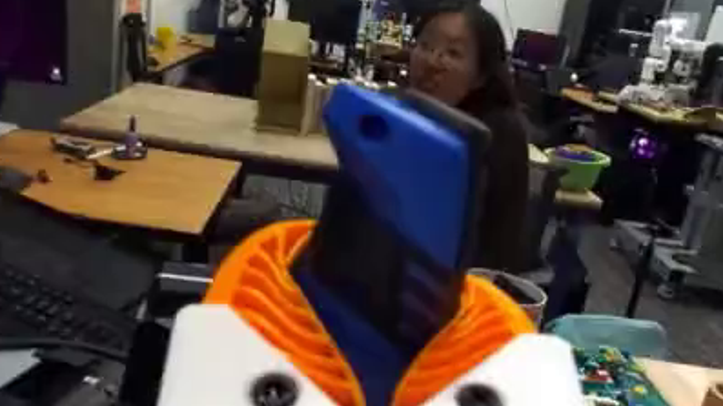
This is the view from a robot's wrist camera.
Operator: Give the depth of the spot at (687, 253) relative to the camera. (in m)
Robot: 4.014 meters
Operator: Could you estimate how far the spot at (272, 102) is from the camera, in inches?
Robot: 101.2 inches
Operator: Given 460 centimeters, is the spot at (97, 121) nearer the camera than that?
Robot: yes
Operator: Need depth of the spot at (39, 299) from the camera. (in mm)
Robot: 779 millimeters
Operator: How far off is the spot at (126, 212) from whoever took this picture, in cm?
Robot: 145.3 centimeters
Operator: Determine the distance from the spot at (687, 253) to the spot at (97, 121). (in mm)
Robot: 3416 millimeters
